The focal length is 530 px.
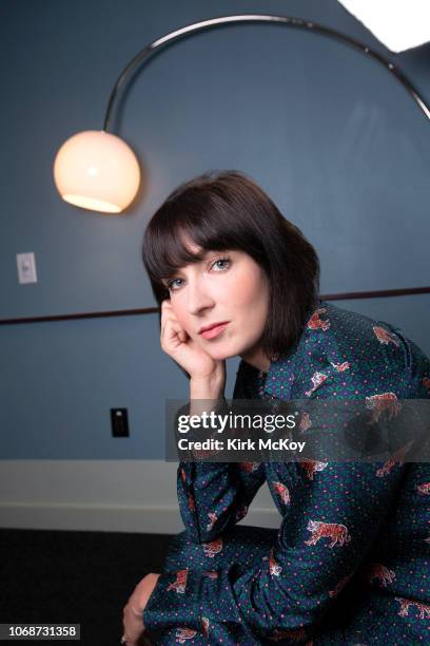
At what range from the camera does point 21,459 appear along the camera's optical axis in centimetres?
262

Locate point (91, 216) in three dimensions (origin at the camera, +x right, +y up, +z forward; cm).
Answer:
(-56, 48, 238)

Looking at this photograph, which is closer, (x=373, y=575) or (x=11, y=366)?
(x=373, y=575)

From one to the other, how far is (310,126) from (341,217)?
39 cm

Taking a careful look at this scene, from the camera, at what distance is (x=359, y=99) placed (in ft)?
6.74

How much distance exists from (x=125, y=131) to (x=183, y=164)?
30 centimetres

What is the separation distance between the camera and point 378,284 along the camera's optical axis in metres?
2.11

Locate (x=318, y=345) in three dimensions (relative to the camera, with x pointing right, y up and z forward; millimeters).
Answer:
(182, -40, 928)

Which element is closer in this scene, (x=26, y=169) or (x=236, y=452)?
(x=236, y=452)

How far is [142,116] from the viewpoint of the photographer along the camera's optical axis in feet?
7.50

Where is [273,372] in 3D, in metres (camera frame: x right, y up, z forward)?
(0.12, -0.10, 1.07)

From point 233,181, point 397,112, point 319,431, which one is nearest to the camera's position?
point 319,431

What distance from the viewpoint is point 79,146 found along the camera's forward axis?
1976 mm

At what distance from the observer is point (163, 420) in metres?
2.42

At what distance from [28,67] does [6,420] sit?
5.47 ft

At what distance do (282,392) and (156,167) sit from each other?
1.53m

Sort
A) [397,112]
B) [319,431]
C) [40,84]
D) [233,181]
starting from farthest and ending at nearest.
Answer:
[40,84] > [397,112] > [233,181] > [319,431]

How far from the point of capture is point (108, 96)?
230 centimetres

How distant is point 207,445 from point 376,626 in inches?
18.3

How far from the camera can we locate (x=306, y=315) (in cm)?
108

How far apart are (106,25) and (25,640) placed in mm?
2395

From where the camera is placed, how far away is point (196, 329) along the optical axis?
43.2 inches
